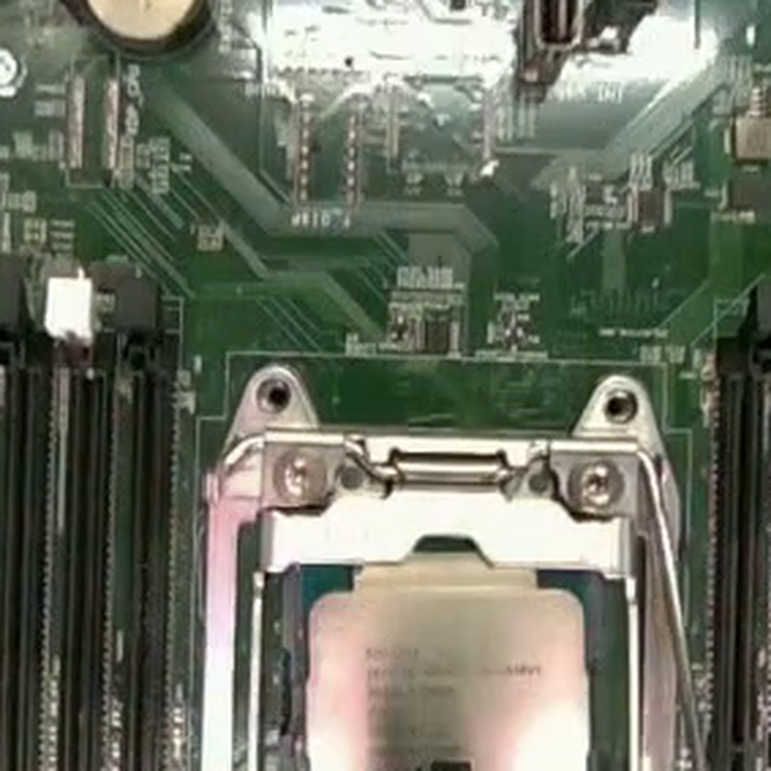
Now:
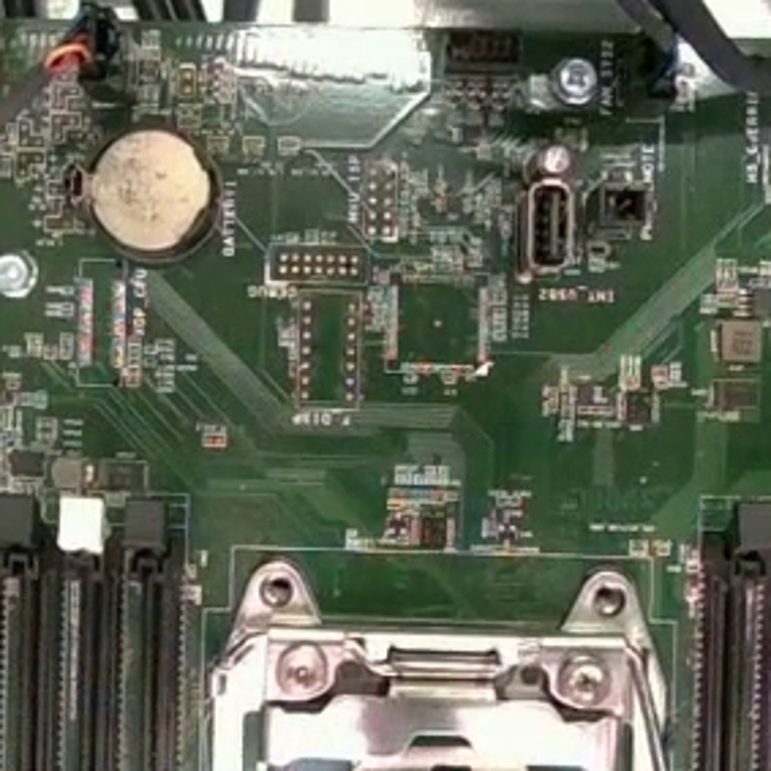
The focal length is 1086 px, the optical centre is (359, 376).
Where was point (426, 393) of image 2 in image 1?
[429, 193]
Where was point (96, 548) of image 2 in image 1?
[86, 336]
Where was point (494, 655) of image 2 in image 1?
[501, 457]
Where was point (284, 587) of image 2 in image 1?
[282, 394]
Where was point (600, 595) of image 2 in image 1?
[611, 401]
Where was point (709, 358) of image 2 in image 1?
[723, 158]
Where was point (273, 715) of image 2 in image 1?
[270, 520]
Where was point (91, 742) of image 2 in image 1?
[79, 554]
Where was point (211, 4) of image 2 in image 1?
out of view
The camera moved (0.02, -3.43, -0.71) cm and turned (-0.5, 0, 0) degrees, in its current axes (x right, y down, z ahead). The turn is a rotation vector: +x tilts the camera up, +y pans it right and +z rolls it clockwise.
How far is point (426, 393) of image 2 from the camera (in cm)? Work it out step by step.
Match in image 1: (429, 193)
Lens distortion: small
With the camera's turn undone = (429, 193) rotated by (0.5, 0, 0) degrees = (429, 183)
Parallax in y = 183 - 393 = -210 px
Pixels from centre = 183 - 376 = -193 px
Depth = (focal length * move down - pixels from centre * move ahead) / parallax = (1086 * (-3.43) - (-193) * (-0.71)) / (-210) = (-3724.98 - 137.03) / (-210) = -3862.01 / (-210) = 18.4 cm
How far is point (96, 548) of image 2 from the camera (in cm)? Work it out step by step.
Match in image 1: (86, 336)
Lens distortion: small
With the camera's turn undone = (86, 336) rotated by (0.5, 0, 0) degrees = (86, 327)
Parallax in y = 327 - 548 = -221 px
Pixels from centre = 327 - 376 = -49 px
Depth = (focal length * move down - pixels from centre * move ahead) / parallax = (1086 * (-3.43) - (-49) * (-0.71)) / (-221) = (-3724.98 - 34.79) / (-221) = -3759.77 / (-221) = 17.0 cm
